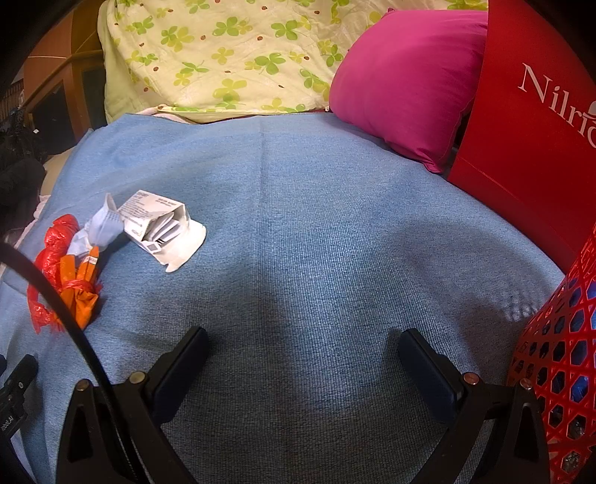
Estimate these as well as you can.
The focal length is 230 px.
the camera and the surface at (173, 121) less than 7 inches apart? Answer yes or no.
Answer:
No.
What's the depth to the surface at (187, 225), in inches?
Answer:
It's roughly 6.0 inches from the lens.
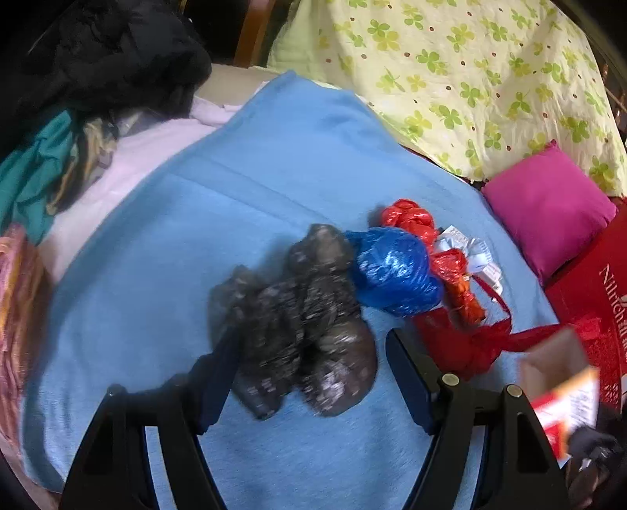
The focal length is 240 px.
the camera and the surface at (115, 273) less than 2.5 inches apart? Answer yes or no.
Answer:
No.
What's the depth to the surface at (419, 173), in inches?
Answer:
It's roughly 17.6 inches from the lens.
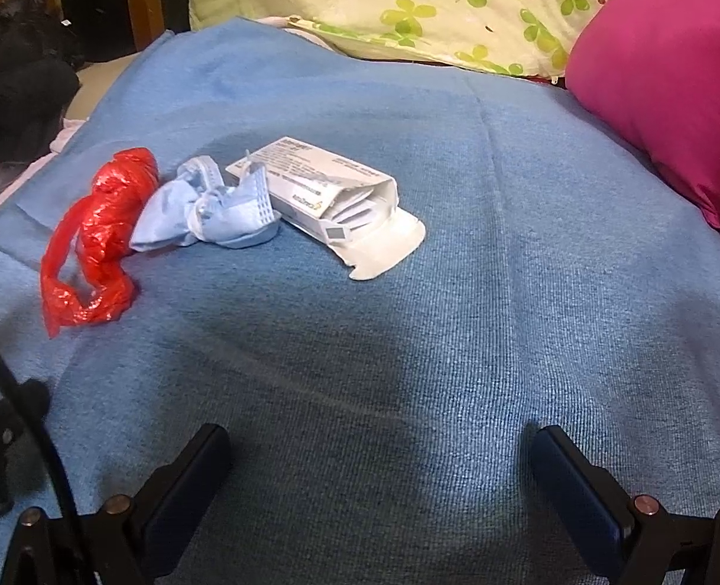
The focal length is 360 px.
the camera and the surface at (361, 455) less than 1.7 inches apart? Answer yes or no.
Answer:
No.
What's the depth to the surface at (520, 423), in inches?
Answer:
It's roughly 4.2 inches from the lens.
